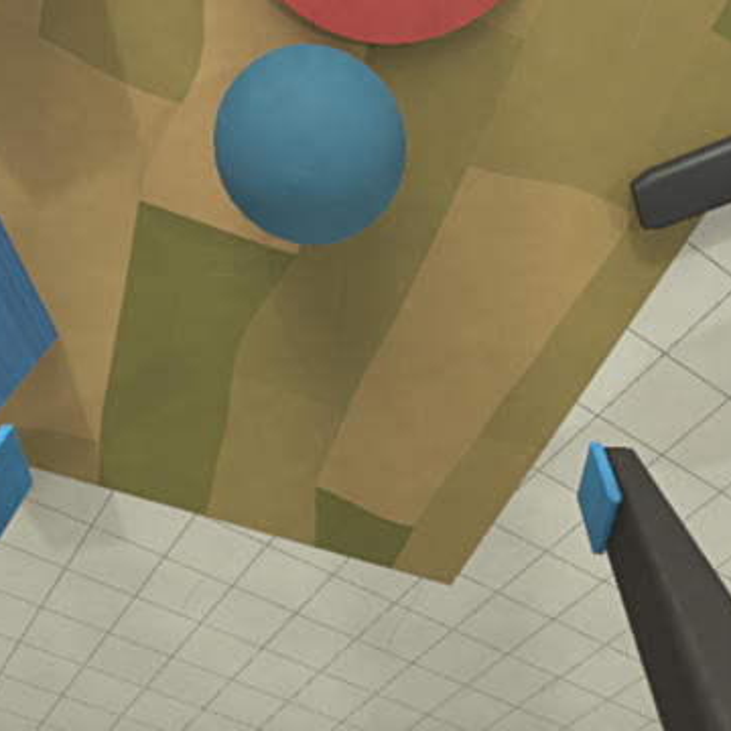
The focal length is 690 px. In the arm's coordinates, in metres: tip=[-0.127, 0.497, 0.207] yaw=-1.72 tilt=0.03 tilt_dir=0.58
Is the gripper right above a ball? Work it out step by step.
Ball: at (309, 145)
Where the gripper would land: (355, 201)
Offset right in the picture ≈ -0.008 m
Offset up in the picture ≈ 0.035 m
Picture right, in the arm's axes = (cos(yaw), sin(yaw)) = (cos(-1.72), sin(-1.72)) = (-0.149, -0.989)
Picture up, in the arm's axes = (-sin(yaw), cos(yaw)) = (0.989, -0.149)
Move = offset right * picture right + offset up * picture up = -0.008 * (-0.149, -0.989) + 0.035 * (0.989, -0.149) = (0.036, 0.003) m
New position = tip + move = (-0.127, 0.497) + (0.036, 0.003) = (-0.091, 0.500) m
Length of the move = sqrt(0.036^2 + 0.003^2) = 0.036 m
Lined up (within 0.02 m)? 0.036 >= 0.02, so no
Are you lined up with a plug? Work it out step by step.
Plug: at (709, 177)
Where the gripper would land: (355, 201)
Offset right in the picture ≈ 0.117 m
Offset up in the picture ≈ 0.017 m
Picture right, in the arm's axes = (cos(yaw), sin(yaw)) = (cos(-1.72), sin(-1.72)) = (-0.149, -0.989)
Picture up, in the arm's axes = (-sin(yaw), cos(yaw)) = (0.989, -0.149)
Move = offset right * picture right + offset up * picture up = 0.117 * (-0.149, -0.989) + 0.017 * (0.989, -0.149) = (-0.001, -0.118) m
New position = tip + move = (-0.127, 0.497) + (-0.001, -0.118) = (-0.128, 0.379) m
Length of the move = sqrt((-0.001)^2 + (-0.118)^2) = 0.118 m
Lined up (within 0.02 m)? 0.118 >= 0.02, so no
